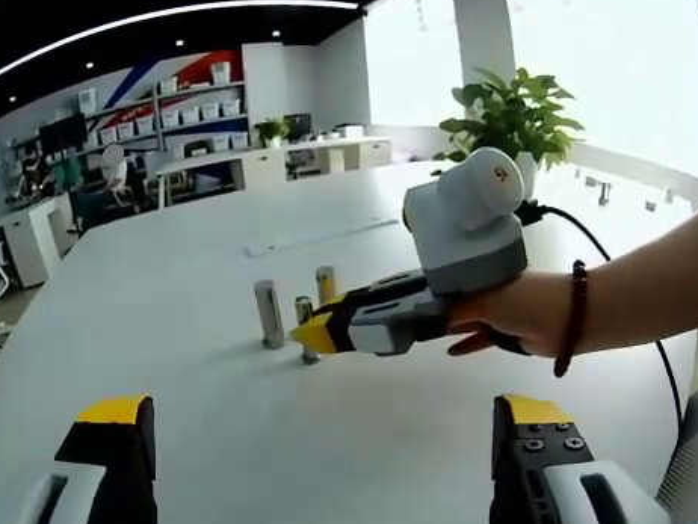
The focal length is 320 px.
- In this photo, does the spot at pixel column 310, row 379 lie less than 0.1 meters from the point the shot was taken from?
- nope
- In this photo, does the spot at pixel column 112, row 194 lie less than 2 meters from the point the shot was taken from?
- nope
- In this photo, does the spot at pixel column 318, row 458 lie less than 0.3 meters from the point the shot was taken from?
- yep
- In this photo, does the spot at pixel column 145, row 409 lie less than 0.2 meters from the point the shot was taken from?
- yep
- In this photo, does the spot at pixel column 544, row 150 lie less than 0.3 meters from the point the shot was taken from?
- nope
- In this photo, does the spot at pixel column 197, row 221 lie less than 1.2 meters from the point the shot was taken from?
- yep
